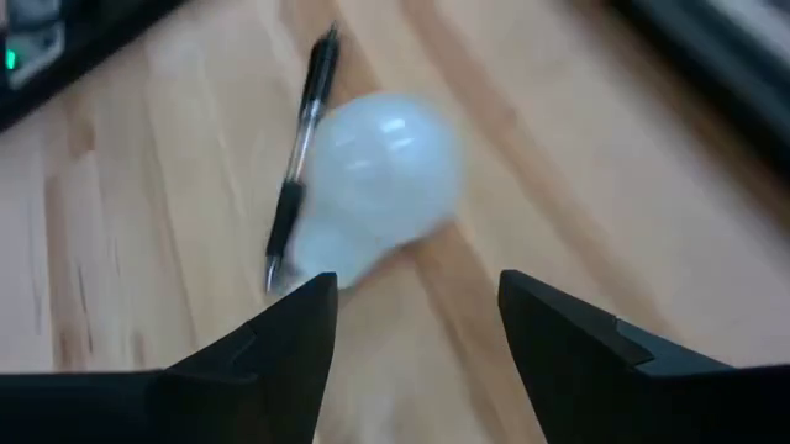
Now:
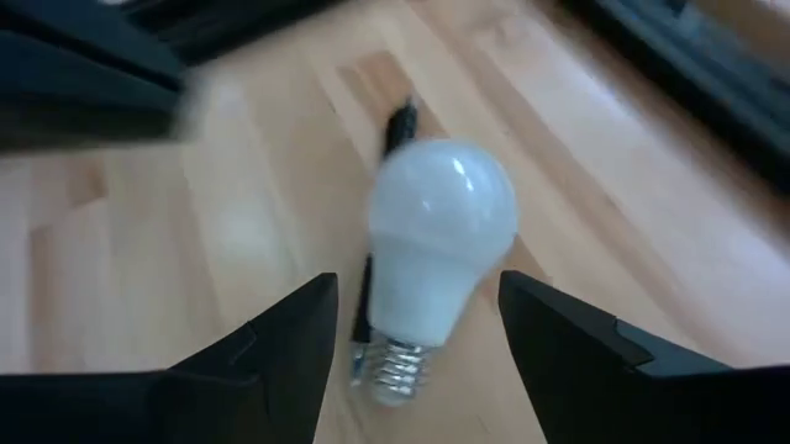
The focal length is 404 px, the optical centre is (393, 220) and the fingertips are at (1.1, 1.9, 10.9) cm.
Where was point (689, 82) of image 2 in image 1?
out of view
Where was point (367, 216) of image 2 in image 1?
[295, 153]
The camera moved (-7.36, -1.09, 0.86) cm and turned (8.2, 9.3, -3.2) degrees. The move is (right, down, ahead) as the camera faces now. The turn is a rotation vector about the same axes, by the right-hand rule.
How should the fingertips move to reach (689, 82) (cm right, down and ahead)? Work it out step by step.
In image 1: out of view, so can't triangulate
Depth: about 18.8 cm
Right of the camera: about 14.0 cm
Down from the camera: about -6.5 cm
Offset = (right, down, depth) - fingertips = (14.0, -6.5, 18.8) - (1.1, 1.9, 10.9) = (12.9, -8.4, 7.9) cm
Would the fingertips close on that exact spot? no
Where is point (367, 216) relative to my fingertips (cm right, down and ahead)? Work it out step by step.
In image 1: (295, 153)
Lens distortion: small
With the camera's turn undone = (295, 153) rotated by (-8.2, -9.3, 3.2) degrees = (227, 202)
Parallax in x = 227 - 367 = -140 px
Pixels from centre = 227 - 393 = -166 px
Depth = (focal length * move right - pixels from centre * move ahead) / parallax = (404 * (-7.36) - (-166) * 0.86) / (-140) = (-2973.44 - (-142.76)) / (-140) = -2830.68 / (-140) = 20.2 cm
Right of the camera = (x - centre x) * depth / focal length = (367 - 393) * 20.2 / 404 = -1.3 cm
Down from the camera = (y - centre y) * depth / focal length = (216 - 220) * 20.2 / 404 = -0.2 cm
Offset = (right, down, depth) - fingertips = (-1.3, -0.2, 20.2) - (1.1, 1.9, 10.9) = (-2.4, -2.1, 9.3) cm
Would the fingertips close on that exact spot? no
